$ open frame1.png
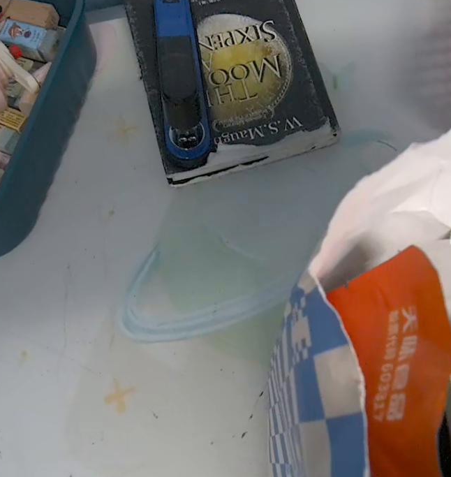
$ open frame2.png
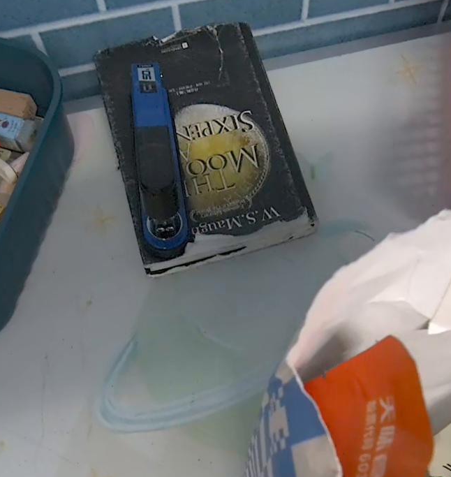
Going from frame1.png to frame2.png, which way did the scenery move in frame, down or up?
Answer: Down.
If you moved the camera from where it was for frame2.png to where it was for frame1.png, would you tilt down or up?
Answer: Down.
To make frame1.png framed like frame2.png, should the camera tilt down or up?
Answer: Up.
